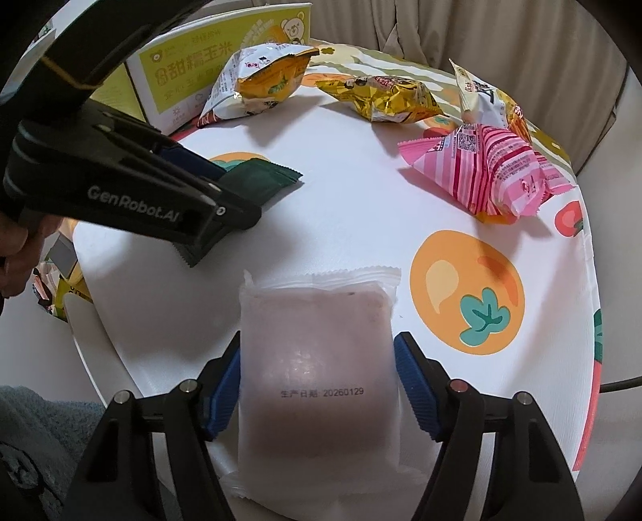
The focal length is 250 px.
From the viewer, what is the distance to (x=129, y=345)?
4.13 inches

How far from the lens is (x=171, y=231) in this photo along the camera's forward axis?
6.5cm

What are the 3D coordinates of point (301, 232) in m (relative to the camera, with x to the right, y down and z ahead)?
(-0.012, -0.024, 0.141)

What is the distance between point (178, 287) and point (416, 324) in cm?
13.1

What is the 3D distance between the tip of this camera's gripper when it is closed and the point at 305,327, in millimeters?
38

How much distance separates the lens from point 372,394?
0.264 feet

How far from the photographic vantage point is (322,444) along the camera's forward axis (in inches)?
2.77

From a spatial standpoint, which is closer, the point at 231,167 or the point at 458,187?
the point at 458,187

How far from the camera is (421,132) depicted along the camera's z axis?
198 millimetres

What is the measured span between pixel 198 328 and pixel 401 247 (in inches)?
4.74

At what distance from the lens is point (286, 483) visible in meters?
0.06

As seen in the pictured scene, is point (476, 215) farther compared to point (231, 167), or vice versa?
point (231, 167)

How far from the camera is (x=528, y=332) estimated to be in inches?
4.36

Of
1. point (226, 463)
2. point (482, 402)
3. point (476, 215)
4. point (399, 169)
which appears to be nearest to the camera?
point (482, 402)

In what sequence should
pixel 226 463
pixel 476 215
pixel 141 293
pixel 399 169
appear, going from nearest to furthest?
pixel 226 463 < pixel 141 293 < pixel 476 215 < pixel 399 169

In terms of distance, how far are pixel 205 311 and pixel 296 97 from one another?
0.809 ft

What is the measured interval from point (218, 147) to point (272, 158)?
0.192ft

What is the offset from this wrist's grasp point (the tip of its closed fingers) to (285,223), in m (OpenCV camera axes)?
(-0.023, -0.067, 0.015)

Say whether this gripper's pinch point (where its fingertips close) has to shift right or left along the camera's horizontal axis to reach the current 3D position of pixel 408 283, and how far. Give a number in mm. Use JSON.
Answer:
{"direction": "right", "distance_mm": 45}

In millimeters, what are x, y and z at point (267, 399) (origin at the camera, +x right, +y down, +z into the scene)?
(-20, 45, 79)

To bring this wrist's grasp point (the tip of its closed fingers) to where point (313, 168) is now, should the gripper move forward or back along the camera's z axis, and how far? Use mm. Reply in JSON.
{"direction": "forward", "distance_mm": 38}

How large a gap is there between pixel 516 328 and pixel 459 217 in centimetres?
8.5

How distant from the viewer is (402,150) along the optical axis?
0.15m

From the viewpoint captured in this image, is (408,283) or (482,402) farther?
(408,283)

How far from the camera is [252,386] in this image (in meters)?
0.08

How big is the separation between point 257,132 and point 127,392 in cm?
21.6

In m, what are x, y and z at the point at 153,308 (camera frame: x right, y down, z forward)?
(-0.097, 0.020, 0.117)
